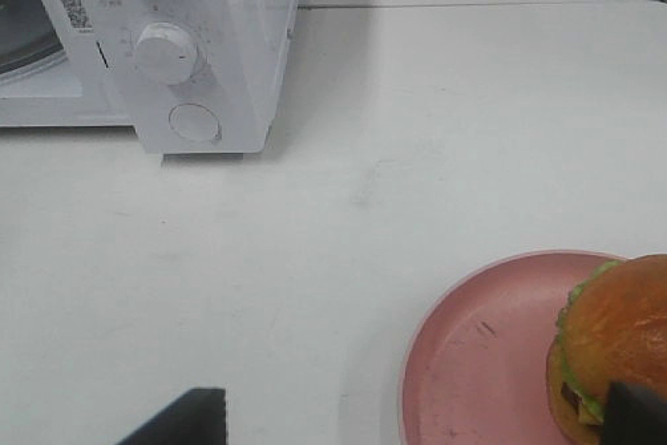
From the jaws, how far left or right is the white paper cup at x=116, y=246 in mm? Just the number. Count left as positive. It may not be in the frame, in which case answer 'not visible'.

not visible

Is a pink plate visible? Write 1 for yes and 0 for no.

1

